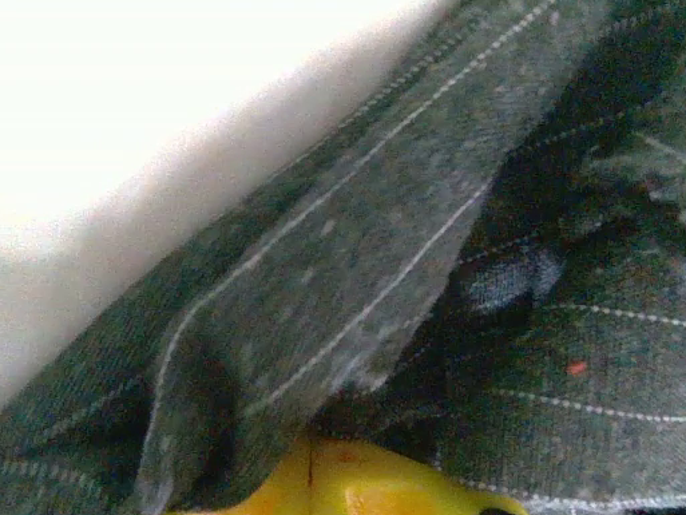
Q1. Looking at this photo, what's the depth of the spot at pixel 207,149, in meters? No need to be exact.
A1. 0.07 meters

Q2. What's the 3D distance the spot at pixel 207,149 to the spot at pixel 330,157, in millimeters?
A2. 18 millimeters

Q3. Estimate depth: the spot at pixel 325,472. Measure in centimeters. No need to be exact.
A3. 7 centimeters

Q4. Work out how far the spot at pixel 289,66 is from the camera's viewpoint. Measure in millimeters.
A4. 68 millimeters

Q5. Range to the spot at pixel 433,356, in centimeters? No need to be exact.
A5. 9 centimeters

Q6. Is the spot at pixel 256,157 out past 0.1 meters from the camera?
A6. No

